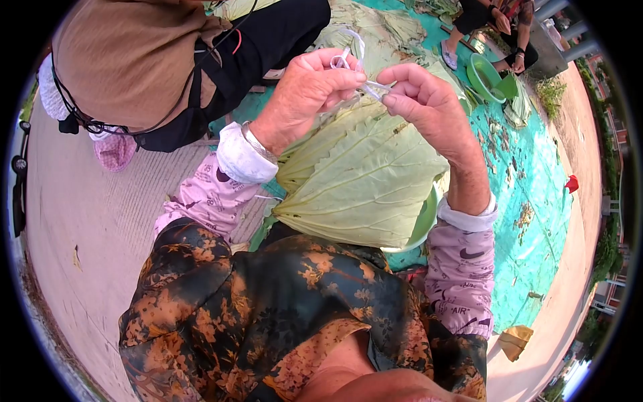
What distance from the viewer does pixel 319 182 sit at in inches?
12.76

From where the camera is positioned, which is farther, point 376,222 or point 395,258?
point 395,258

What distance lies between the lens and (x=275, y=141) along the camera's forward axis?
205 mm

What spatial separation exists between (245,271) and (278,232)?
238mm

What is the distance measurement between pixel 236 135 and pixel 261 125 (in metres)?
0.031

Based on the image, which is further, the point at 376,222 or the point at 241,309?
the point at 376,222

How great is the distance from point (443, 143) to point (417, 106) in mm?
44

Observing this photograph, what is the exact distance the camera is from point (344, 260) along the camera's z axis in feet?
0.842

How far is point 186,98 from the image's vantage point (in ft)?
0.964

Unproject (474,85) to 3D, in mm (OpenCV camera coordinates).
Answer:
(898, -673, 816)

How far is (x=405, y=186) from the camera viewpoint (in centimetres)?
33.5

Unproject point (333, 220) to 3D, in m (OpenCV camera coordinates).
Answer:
(0.020, 0.035, 0.355)

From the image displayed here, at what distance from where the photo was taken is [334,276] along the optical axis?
24.5 centimetres

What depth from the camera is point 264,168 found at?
0.219m

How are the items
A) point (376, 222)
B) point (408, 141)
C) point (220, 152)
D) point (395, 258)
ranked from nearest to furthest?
1. point (220, 152)
2. point (408, 141)
3. point (376, 222)
4. point (395, 258)

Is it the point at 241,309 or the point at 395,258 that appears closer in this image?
the point at 241,309

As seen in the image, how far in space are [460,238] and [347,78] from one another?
228 mm

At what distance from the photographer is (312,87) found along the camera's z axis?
166 millimetres

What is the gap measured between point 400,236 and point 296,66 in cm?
36.8

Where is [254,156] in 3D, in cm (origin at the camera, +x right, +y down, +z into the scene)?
(-7.0, -4.5, 20.1)

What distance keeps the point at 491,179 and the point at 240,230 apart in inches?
50.28

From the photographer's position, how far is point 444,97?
0.491 feet

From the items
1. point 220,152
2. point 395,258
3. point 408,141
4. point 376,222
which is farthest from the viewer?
point 395,258
